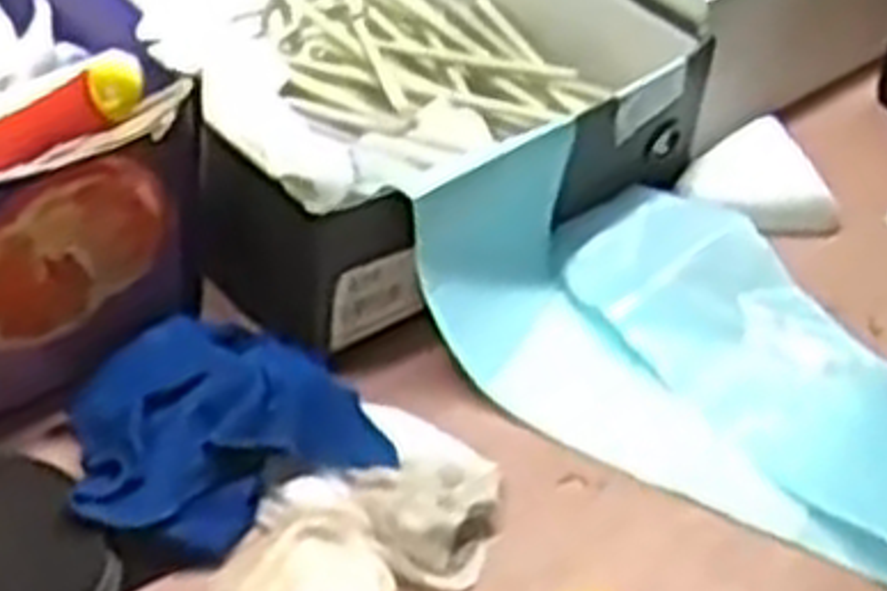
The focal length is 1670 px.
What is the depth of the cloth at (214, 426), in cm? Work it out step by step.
Edges: (78, 446), (395, 446)
Actual size ≈ 13.7 cm
Apparent size = 395 − 78 = 317 px
Depth = focal length × actual size / apparent size = 1670 × 13.7 / 317 = 72.2 cm
